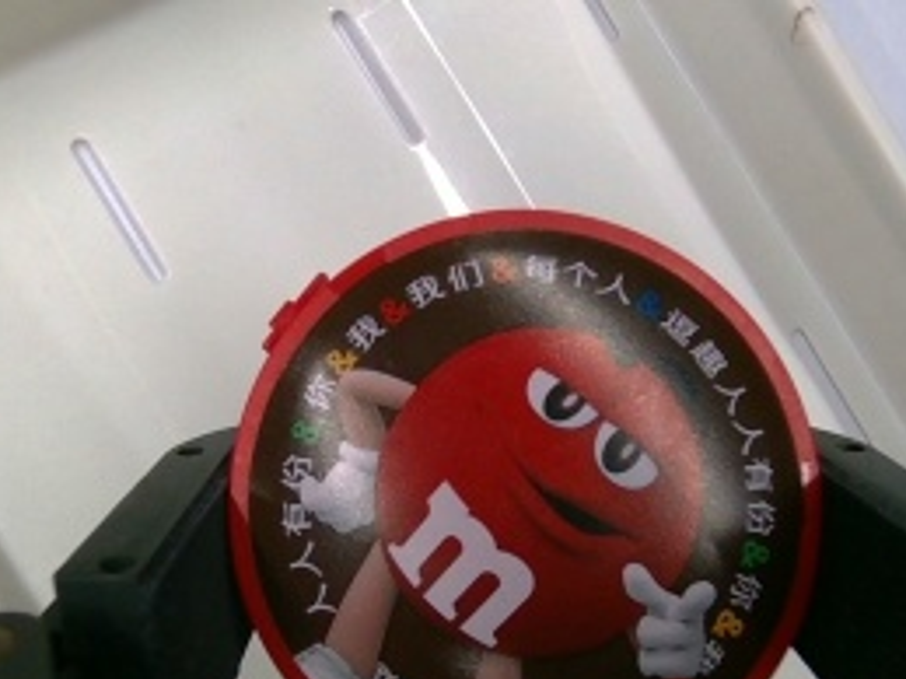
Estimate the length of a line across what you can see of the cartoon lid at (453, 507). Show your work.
Physical size: about 6.2 cm
Edges: (232, 507), (816, 507)
Size in pixels = 816 - 232 = 584 px
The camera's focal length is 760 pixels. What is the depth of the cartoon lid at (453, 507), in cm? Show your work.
Depth = focal length * physical size / size in pixels = 760 * 6.2 / 584 = 8.1 cm
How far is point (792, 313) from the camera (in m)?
0.183
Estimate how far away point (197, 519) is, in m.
0.076
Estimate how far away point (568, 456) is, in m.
0.079
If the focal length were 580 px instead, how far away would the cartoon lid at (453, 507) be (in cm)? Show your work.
Depth = focal length * physical size / size in pixels = 580 * 6.2 / 584 = 6.2 cm
